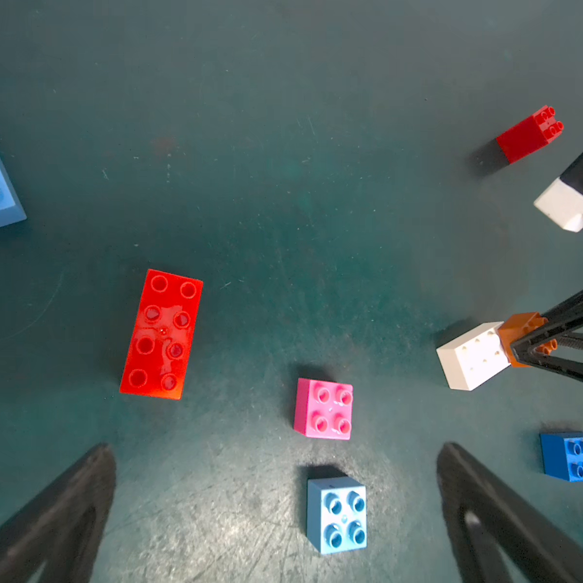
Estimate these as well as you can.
What side-to-side motion aligns the claw with the pink brick @ column 322, row 408?
Options: right: 2.9cm | left: 2.9cm
right: 2.9cm
How far do I shift left or right to line up with the light-blue square brick @ column 337, row 515?
Options: left: 3.6cm | right: 3.6cm
right: 3.6cm
Forward distance along the gripper's pointing direction, fingertips to the pink brick @ column 322, row 408?
Options: 8.5cm | 5.0cm
8.5cm
Where is the blue brick @ column 577, row 457 left-right relative to the gripper fingers, and how far?
Options: left: 25.6cm | right: 25.6cm
right: 25.6cm
How far ahead, along the approach direction, is the light-blue square brick @ column 337, row 515 from the gripper fingers?
Options: 9.3cm | 2.8cm | 5.1cm | 16.7cm
5.1cm
